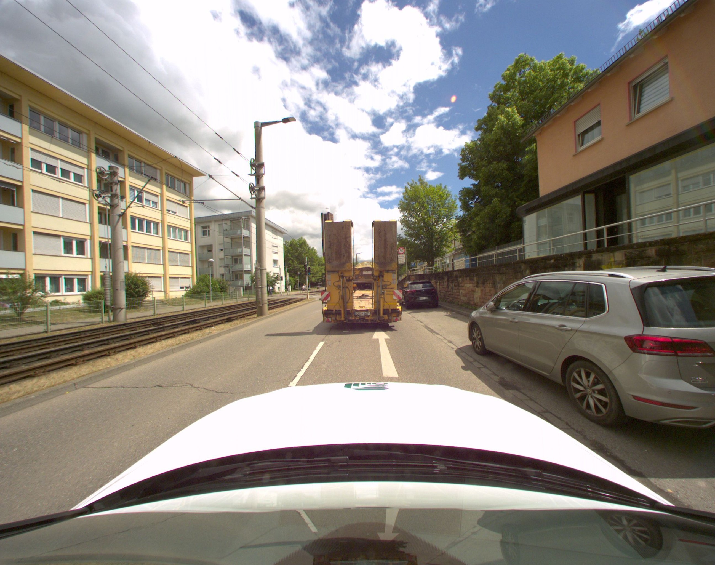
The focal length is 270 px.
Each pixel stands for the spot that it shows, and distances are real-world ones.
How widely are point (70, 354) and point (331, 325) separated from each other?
282 inches

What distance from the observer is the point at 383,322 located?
9.15 metres

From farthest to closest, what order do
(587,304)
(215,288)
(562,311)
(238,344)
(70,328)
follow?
(215,288)
(70,328)
(238,344)
(562,311)
(587,304)

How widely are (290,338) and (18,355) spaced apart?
746cm

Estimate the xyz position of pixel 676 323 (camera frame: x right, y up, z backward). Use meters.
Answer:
(2.74, -0.37, -2.34)

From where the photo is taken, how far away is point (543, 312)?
3.66m

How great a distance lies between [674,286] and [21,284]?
2203 cm

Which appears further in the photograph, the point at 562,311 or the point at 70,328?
the point at 70,328

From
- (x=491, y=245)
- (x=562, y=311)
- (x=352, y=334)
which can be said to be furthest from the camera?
(x=491, y=245)

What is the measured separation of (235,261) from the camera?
46.3 metres

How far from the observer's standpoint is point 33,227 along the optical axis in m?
16.7

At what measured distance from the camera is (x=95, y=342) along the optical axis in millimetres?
8076

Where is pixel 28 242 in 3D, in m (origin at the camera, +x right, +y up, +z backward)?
(-20.47, 2.29, -16.40)

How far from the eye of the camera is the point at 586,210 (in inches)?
381

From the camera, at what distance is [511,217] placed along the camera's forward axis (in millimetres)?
17154

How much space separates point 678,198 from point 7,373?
1636 centimetres

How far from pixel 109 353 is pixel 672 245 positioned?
39.0 feet

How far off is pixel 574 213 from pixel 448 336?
24.4ft

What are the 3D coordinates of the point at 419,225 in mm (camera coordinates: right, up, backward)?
(5879, 5627, -27433)

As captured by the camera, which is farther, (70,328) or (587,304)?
(70,328)

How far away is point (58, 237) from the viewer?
59.7ft

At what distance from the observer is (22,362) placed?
6369 mm

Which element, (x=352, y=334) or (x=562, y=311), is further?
(x=352, y=334)
